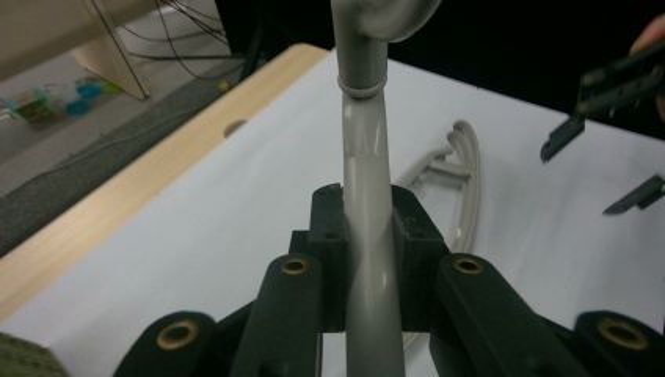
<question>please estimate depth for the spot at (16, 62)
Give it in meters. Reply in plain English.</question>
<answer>The camera is separated from the spot at (16, 62) by 1.181 meters.</answer>
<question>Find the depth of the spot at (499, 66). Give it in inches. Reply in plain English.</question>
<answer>The range from the camera to the spot at (499, 66) is 36.0 inches.</answer>
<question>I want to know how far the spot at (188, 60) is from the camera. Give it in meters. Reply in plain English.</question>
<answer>In this image, the depth of the spot at (188, 60) is roughly 1.769 meters.</answer>
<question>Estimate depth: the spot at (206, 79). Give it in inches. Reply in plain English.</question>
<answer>The distance between the lens and the spot at (206, 79) is 65.6 inches.</answer>
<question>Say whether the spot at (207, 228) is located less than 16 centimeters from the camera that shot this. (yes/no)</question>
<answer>No.</answer>
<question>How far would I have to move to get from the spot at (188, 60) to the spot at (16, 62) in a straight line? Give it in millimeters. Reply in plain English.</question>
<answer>distance from the spot at (188, 60) to the spot at (16, 62) is roughly 723 millimeters</answer>
